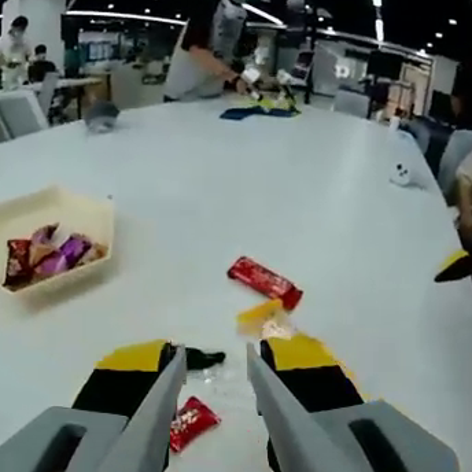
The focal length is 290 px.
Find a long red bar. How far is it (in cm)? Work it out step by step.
Location: (264, 283)
Edge pixels: (232, 264), (300, 301)
Size in pixels = sqrt((300 - 232)^2 + (301 - 264)^2) = 77 px
Actual size: about 8.5 cm
Distance from the camera = focal length * actual size / size in pixels = 290 * 8.5 / 77 = 32.0 cm
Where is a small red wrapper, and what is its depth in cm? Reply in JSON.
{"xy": [192, 421], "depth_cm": 16.4}
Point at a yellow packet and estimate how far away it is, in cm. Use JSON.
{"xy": [261, 317], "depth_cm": 25.1}
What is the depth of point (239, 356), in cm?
22.9
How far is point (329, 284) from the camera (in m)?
0.313
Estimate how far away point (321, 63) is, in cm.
481.2
